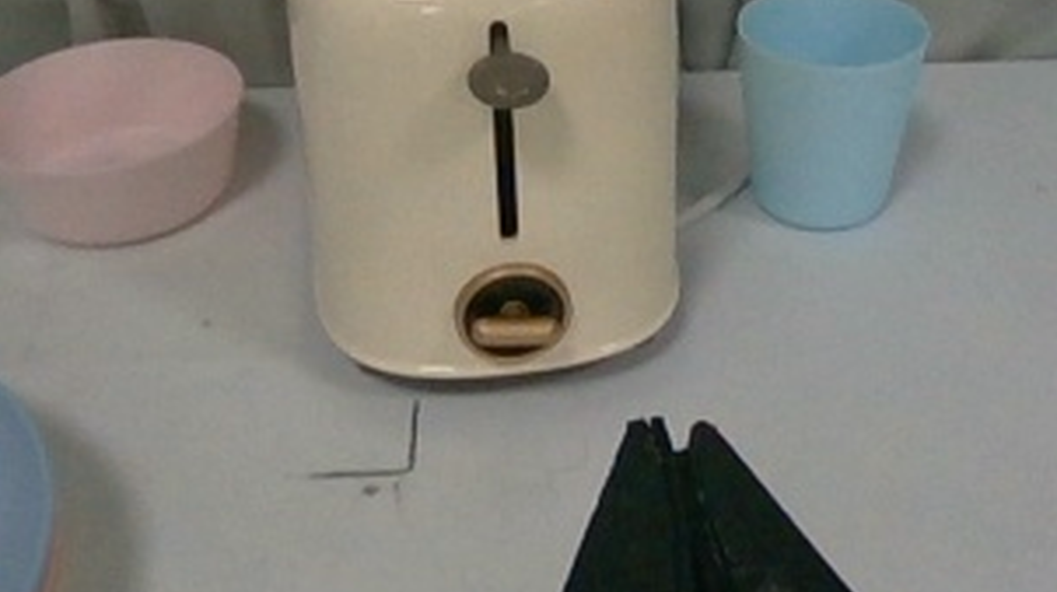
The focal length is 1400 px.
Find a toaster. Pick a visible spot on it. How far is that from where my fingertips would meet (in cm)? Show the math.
Where the fingertips would meet: pixel (611, 449), depth ≈ 10.0 cm
Toaster: pixel (481, 57), depth ≈ 42.7 cm
Forward = object depth - fingertip depth = 42.7 - 10.0 = 32.7 cm
Right of the fingertips ≈ -1.4 cm
Down from the fingertips ≈ -4.7 cm
Distance = sqrt(forward^2 + right^2 + down^2) = sqrt(32.7^2 + (-1.4)^2 + (-4.7)^2) = 33.1 cm
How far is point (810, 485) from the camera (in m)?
0.46
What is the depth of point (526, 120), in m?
0.44
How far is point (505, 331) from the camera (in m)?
0.46
